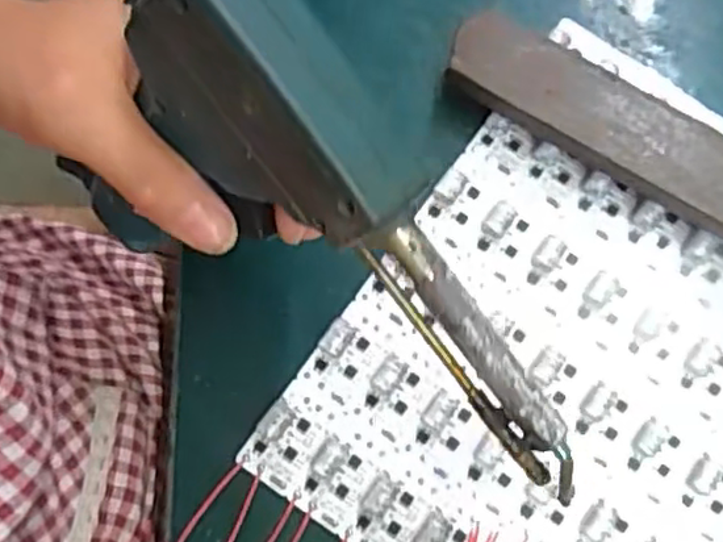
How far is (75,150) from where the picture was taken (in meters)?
0.248

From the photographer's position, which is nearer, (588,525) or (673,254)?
(588,525)

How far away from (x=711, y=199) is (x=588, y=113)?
6.1 centimetres

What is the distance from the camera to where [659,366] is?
12.37 inches

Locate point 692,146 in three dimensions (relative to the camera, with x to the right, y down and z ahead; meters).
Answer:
(0.135, -0.051, 0.308)

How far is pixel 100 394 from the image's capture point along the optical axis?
380 mm

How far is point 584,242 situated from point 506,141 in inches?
2.22

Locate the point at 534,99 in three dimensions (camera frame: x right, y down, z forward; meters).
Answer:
(0.072, -0.071, 0.322)

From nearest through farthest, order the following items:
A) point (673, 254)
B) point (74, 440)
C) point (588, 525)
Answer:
point (588, 525), point (673, 254), point (74, 440)

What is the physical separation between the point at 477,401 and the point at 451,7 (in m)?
0.204

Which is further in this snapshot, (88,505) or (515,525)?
(88,505)

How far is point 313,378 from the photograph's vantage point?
0.330 meters

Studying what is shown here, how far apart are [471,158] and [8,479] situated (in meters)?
0.211

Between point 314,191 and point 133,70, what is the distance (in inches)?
2.84

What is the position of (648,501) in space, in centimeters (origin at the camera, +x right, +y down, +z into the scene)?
(11.6, 9.3, 30.3)

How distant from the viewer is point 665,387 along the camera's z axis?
31.2cm

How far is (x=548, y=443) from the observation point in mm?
231

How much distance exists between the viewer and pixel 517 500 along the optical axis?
0.309 m

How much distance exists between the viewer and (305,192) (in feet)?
0.728

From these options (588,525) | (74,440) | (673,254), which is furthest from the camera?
(74,440)

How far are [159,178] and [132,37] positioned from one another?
1.58 inches

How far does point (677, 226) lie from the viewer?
327 millimetres
